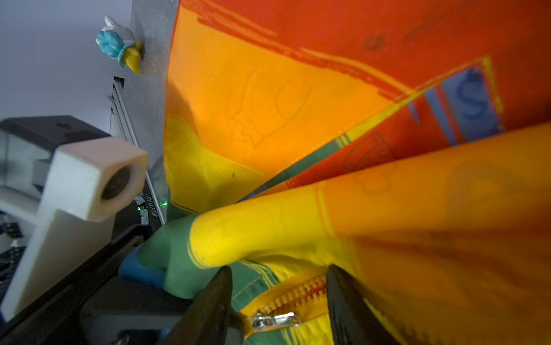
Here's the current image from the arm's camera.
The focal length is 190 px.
<question>What vertical correction in the tool frame aligns the tool tip with the silver zipper slider at column 265, row 322, in mm?</question>
<answer>Down by 27 millimetres.</answer>
<question>Looking at this photo, what's the depth of the orange-yellow zipper at column 293, row 302, in mm?</question>
<answer>97 millimetres.</answer>
<question>image from the wrist: is it up or down to get on the orange-yellow zipper at column 293, row 302</question>
<answer>Down.</answer>
<question>Relative to the gripper, how far over to the left or right is the silver zipper slider at column 265, row 322, in mm?</question>
<answer>Left by 6 millimetres.</answer>
<question>What's the lateral misalignment of the orange-yellow zipper at column 293, row 302 relative to the jaws, in mm?</question>
<answer>Right by 9 millimetres.</answer>
